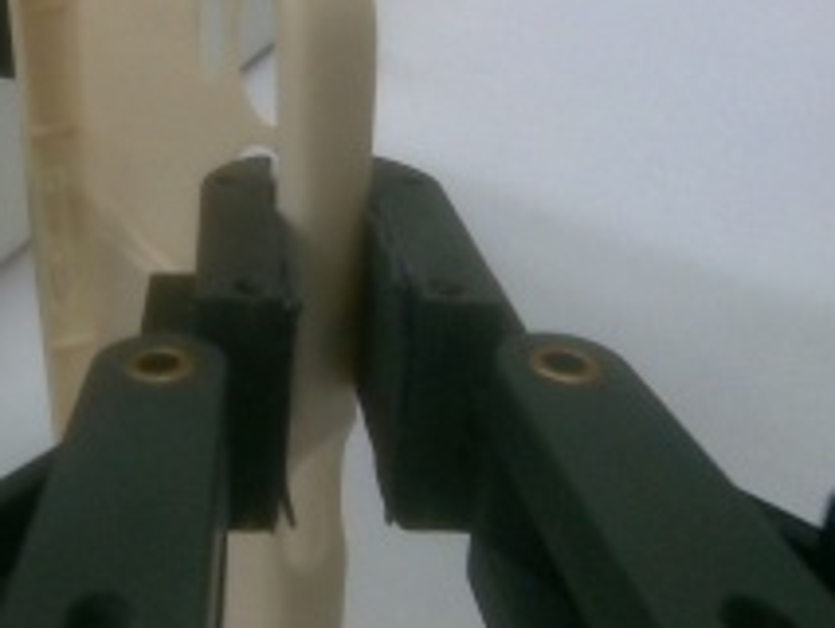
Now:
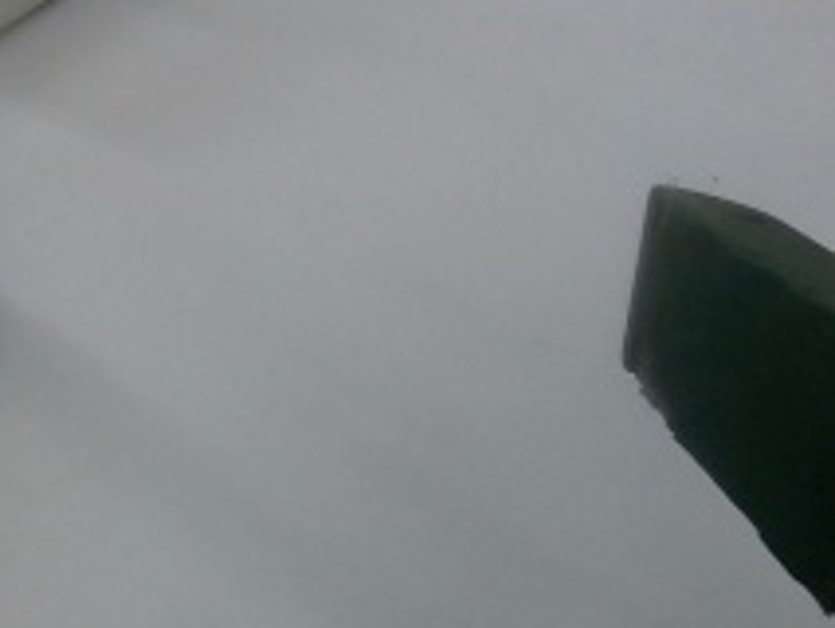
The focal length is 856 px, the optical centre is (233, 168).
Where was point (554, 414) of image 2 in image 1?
out of view
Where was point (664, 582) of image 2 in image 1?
out of view
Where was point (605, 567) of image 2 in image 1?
out of view
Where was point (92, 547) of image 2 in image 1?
out of view
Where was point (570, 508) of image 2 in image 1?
out of view
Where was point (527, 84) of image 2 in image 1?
out of view
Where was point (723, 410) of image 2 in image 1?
on the gripper
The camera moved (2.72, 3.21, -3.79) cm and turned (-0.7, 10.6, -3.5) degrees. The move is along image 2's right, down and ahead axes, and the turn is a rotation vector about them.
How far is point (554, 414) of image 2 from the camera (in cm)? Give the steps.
In image 1: out of view, so can't triangulate
Depth by eye ≈ 22.9 cm
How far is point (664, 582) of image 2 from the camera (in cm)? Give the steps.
In image 1: out of view, so can't triangulate
Depth by eye ≈ 19.3 cm
